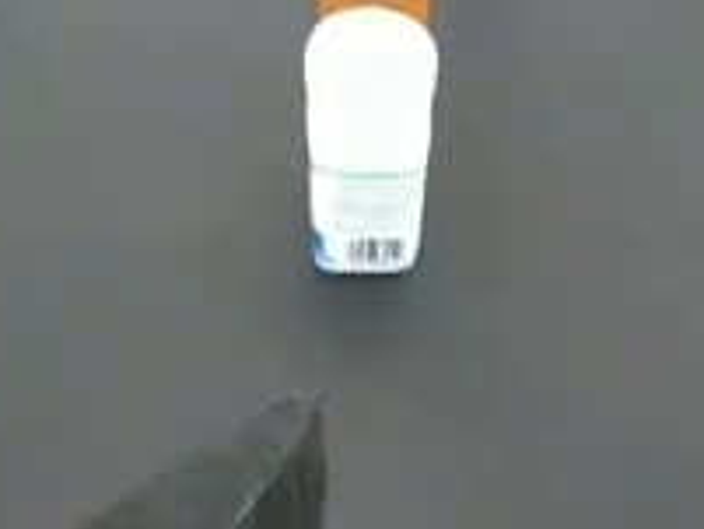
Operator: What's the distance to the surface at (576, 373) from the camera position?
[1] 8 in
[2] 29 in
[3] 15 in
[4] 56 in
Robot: [3] 15 in
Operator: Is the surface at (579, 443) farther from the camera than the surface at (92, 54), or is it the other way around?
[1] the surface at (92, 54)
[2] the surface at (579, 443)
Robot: [1] the surface at (92, 54)
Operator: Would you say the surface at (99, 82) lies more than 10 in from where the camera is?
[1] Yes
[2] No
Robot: [1] Yes
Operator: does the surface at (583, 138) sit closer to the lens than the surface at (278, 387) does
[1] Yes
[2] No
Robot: [2] No
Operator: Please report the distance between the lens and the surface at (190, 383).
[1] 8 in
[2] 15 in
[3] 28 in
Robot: [2] 15 in
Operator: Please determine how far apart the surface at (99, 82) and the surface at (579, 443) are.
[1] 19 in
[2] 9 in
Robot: [2] 9 in
